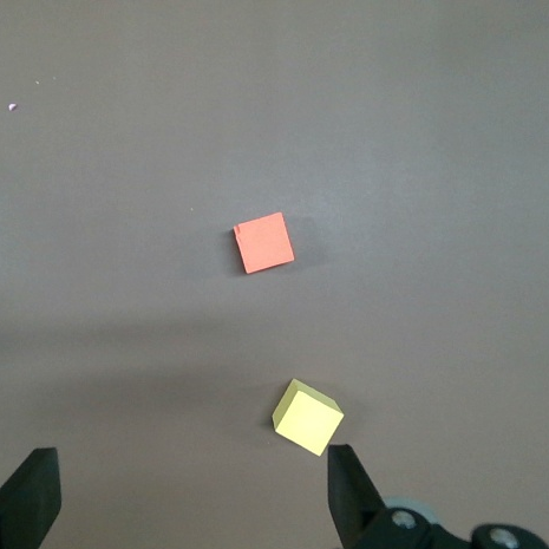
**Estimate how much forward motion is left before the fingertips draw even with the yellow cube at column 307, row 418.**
Roughly 37.4 centimeters ahead of the tips.

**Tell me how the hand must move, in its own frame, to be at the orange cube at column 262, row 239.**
Go 5.9 centimeters to the right, 7.0 centimeters up and 38.4 centimeters forward.

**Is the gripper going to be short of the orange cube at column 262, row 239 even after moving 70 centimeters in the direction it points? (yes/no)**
No.

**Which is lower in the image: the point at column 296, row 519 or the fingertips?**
The point at column 296, row 519 is lower in the image.

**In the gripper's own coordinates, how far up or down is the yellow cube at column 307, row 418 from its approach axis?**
Move 14.6 centimeters down.

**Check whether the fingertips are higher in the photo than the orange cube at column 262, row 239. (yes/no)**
No.

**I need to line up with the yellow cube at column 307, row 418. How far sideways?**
Close to 11.5 centimeters to the right.

